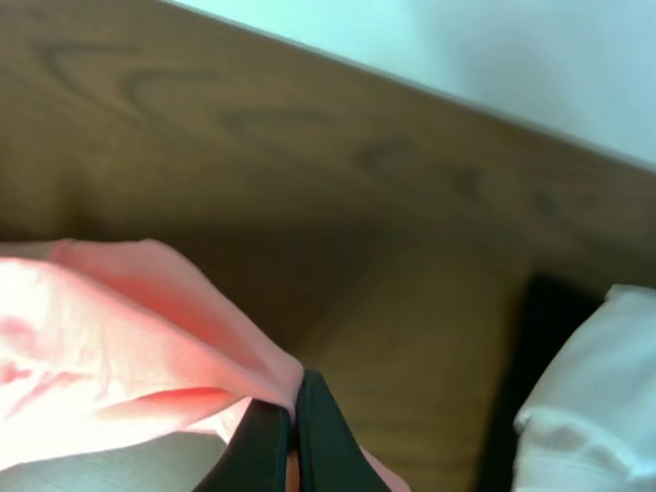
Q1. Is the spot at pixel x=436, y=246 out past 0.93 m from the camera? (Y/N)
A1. N.

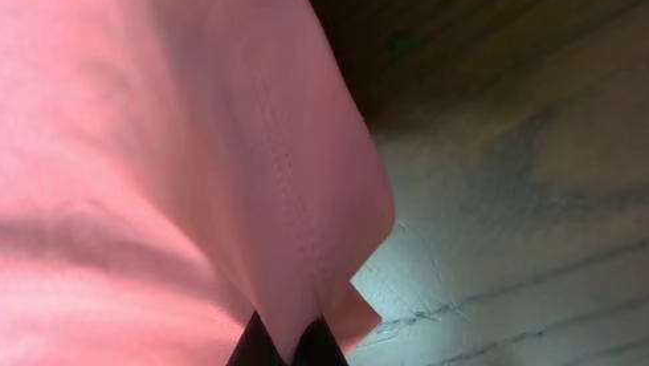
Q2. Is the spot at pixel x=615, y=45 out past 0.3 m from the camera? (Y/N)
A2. N.

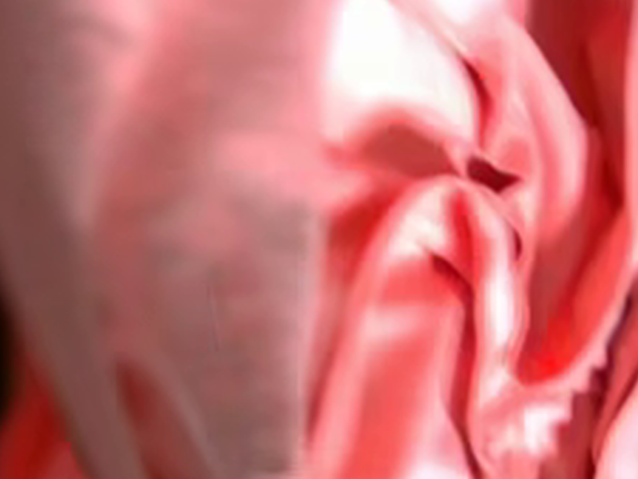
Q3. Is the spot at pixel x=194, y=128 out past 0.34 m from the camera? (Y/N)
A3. N.

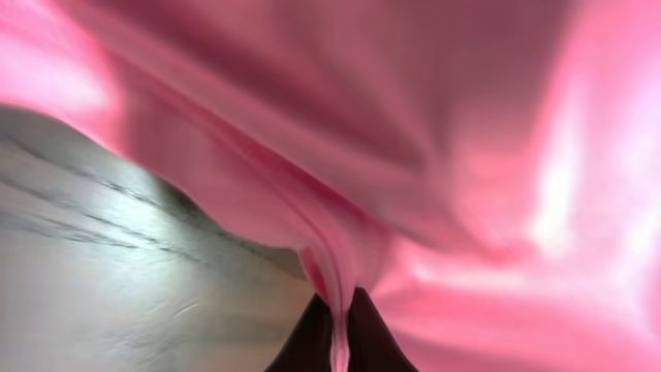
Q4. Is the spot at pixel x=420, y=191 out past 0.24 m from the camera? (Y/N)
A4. N.

